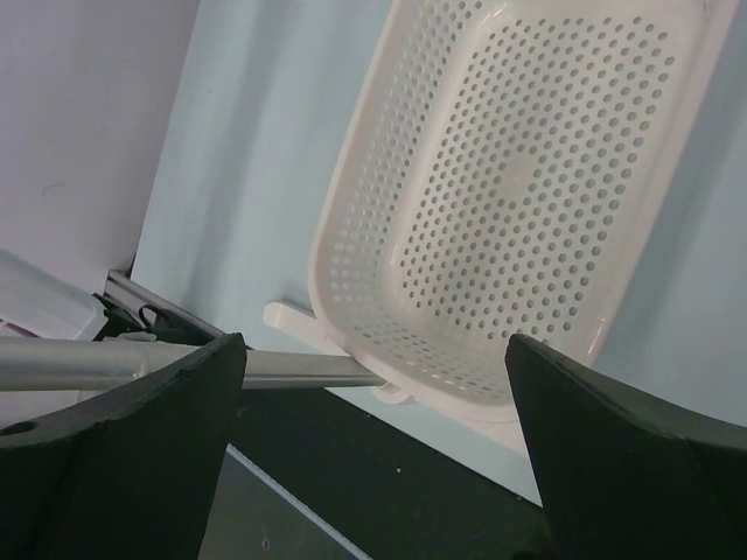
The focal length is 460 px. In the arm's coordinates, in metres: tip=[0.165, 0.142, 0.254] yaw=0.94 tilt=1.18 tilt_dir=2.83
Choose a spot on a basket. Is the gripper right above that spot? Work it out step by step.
Basket: pixel (519, 127)
Spot straight below the gripper: (574, 351)
Gap right in the image ≈ -0.026 m
Gap up in the image ≈ 0.187 m
Image right, in the arm's axes = (cos(yaw), sin(yaw)) = (cos(0.94), sin(0.94)) = (0.590, 0.808)
Image up, in the arm's axes = (-sin(yaw), cos(yaw)) = (-0.808, 0.590)
Move = gap right × image right + gap up × image up = -0.026 × (0.590, 0.808) + 0.187 × (-0.808, 0.590) = (-0.166, 0.089) m
Target = tip + move = (0.165, 0.142) + (-0.166, 0.089) = (-0.001, 0.231) m
Length of the move = √((-0.166)² + 0.089²) = 0.188 m
Lined up (within 0.02 m)? 0.188 ≥ 0.02, so no
